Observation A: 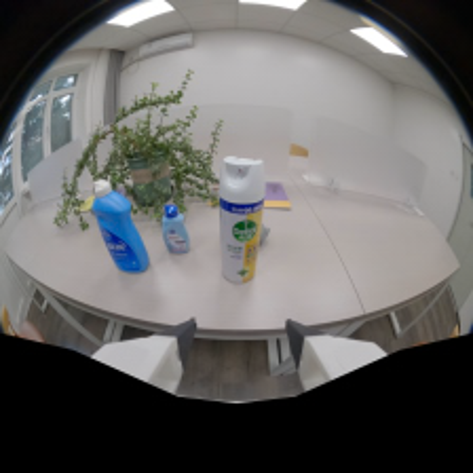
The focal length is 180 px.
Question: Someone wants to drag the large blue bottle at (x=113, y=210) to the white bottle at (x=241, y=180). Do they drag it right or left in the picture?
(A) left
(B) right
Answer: B

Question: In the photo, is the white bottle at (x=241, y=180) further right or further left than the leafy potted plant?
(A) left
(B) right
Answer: B

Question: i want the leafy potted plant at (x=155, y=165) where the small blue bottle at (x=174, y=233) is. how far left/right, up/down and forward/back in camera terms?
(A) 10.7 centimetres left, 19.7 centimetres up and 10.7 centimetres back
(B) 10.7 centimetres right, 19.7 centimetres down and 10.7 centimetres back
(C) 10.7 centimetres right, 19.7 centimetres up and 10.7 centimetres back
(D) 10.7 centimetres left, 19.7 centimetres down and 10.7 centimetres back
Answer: B

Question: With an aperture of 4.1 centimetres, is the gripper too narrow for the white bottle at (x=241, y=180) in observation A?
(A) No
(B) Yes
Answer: B

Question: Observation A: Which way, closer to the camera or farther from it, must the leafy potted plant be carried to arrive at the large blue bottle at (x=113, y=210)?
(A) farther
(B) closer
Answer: B

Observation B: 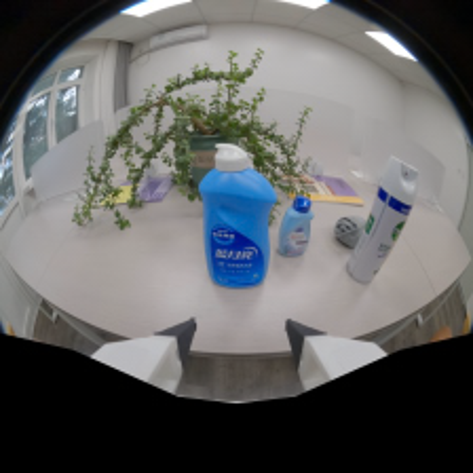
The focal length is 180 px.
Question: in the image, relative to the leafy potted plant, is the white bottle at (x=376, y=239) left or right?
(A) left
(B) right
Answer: B

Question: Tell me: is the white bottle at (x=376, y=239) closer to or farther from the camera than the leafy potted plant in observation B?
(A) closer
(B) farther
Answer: A

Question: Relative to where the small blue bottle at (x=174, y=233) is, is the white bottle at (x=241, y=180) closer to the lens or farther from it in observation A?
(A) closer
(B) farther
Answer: A

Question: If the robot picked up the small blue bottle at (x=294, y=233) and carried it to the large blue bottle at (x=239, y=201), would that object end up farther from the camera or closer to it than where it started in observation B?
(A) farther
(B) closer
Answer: B

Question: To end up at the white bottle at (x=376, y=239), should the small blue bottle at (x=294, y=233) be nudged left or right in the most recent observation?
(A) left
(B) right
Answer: B

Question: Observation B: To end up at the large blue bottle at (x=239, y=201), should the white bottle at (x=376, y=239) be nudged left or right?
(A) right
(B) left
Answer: B

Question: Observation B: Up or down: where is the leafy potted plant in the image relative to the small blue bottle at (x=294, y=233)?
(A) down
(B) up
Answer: B

